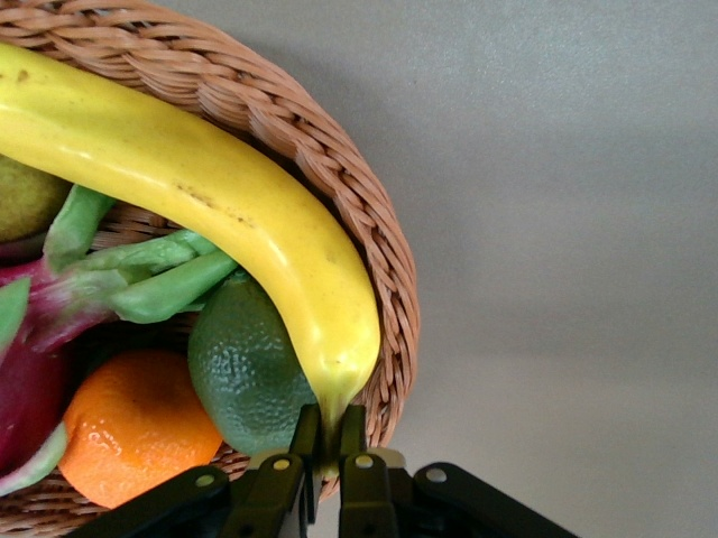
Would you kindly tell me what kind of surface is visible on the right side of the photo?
It is a plain, smooth grey surface.

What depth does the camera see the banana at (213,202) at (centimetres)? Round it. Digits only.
15

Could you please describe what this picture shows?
A black gripper is at the stem of a yellow banana in a woven basket that also holds an orange fruit, a dark green fruit and a pink fruit with green tips, among others.

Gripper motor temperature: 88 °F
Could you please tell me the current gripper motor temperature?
The gripper motor temperature is 88 °F.

